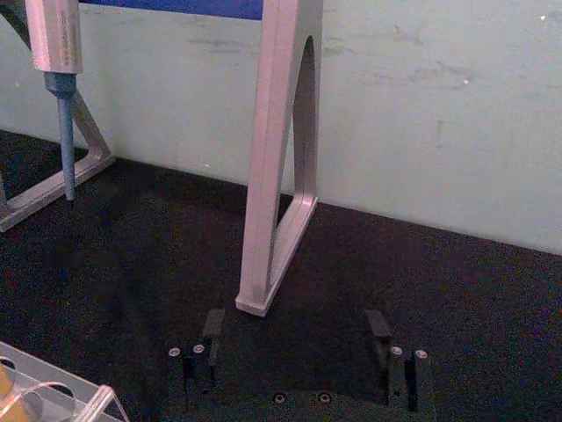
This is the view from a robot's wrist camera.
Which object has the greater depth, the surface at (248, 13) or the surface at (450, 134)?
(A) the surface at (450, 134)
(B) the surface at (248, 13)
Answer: (A) the surface at (450, 134)
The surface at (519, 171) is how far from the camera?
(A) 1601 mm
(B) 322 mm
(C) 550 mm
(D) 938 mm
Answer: (B) 322 mm
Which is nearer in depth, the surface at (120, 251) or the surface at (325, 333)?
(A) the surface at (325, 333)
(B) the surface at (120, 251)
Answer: (A) the surface at (325, 333)
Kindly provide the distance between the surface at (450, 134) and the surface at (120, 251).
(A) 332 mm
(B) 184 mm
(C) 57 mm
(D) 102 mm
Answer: (A) 332 mm
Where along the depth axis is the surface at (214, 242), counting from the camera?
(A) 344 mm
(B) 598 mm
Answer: (A) 344 mm
